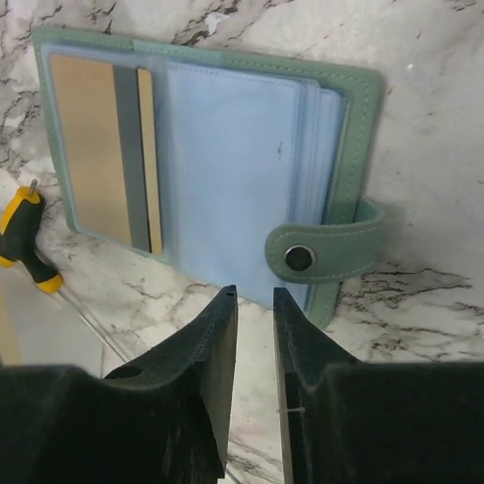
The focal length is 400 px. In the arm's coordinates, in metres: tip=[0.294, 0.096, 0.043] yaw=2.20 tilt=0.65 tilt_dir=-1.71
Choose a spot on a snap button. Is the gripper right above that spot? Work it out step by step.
Snap button: at (299, 256)
Where the gripper would land: (278, 274)
Offset right in the image ≈ 0.019 m
Offset up in the image ≈ 0.023 m
Image right, in the arm's axes = (cos(yaw), sin(yaw)) = (cos(2.20), sin(2.20)) = (-0.589, 0.808)
Image up, in the arm's axes = (-sin(yaw), cos(yaw)) = (-0.808, -0.589)
Move = offset right × image right + offset up × image up = 0.019 × (-0.589, 0.808) + 0.023 × (-0.808, -0.589) = (-0.030, 0.002) m
New position = tip + move = (0.294, 0.096) + (-0.030, 0.002) = (0.264, 0.098) m
Length of the move = √((-0.030)² + 0.002²) = 0.030 m
Lined up (within 0.02 m)? 0.030 ≥ 0.02, so no
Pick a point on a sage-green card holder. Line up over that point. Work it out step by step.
Sage-green card holder: at (214, 161)
Where the gripper would land: (278, 274)
Offset right in the image ≈ -0.026 m
Offset up in the image ≈ 0.045 m
Image right, in the arm's axes = (cos(yaw), sin(yaw)) = (cos(2.20), sin(2.20)) = (-0.589, 0.808)
Image up, in the arm's axes = (-sin(yaw), cos(yaw)) = (-0.808, -0.589)
Move = offset right × image right + offset up × image up = -0.026 × (-0.589, 0.808) + 0.045 × (-0.808, -0.589) = (-0.021, -0.048) m
New position = tip + move = (0.294, 0.096) + (-0.021, -0.048) = (0.273, 0.048) m
Length of the move = √((-0.021)² + (-0.048)²) = 0.052 m
Lined up already (within 0.02 m)? 0.052 ≥ 0.02, so no
